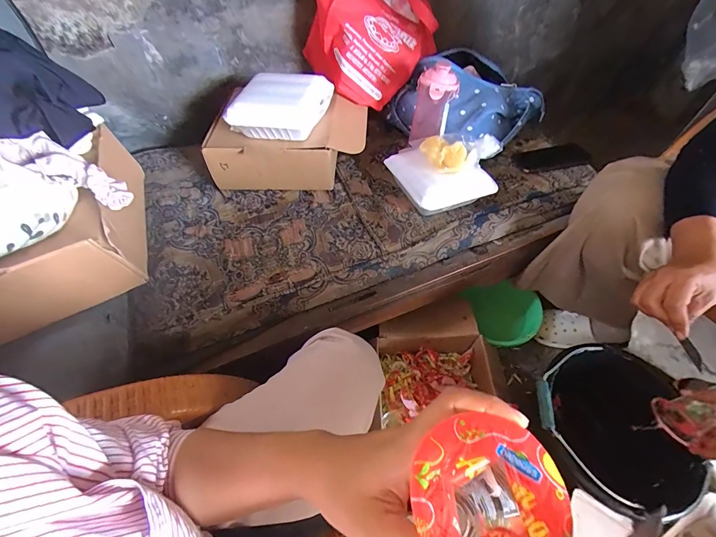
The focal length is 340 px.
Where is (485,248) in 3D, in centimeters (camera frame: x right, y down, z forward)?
(27.0, -4.2, 73.0)

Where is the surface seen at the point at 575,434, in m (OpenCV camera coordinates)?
(0.466, 0.356, 0.735)

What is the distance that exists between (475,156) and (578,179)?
275 millimetres

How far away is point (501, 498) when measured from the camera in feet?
0.689

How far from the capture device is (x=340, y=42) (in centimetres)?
72.9

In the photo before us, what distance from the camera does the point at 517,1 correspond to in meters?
0.939

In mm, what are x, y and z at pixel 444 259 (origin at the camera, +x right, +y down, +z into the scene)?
(176, -19, 700)

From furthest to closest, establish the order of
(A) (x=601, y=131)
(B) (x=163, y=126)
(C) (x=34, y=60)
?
(A) (x=601, y=131), (B) (x=163, y=126), (C) (x=34, y=60)

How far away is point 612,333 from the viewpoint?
80.4 cm

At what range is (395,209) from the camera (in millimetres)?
713

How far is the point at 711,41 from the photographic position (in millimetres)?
875

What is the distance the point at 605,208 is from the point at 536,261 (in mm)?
191

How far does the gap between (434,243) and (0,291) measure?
0.626 meters

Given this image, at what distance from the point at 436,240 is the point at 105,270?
1.741ft

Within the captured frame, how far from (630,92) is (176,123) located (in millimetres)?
1624

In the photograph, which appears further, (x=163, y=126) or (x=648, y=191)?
(x=163, y=126)

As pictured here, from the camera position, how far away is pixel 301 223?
69.4 centimetres

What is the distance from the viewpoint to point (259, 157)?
690 millimetres

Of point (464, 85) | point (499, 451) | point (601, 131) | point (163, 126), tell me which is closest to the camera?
point (499, 451)

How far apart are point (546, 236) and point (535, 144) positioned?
0.917 feet

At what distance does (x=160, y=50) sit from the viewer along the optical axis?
2.409ft

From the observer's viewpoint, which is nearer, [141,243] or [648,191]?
[141,243]

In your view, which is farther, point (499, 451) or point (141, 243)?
point (141, 243)
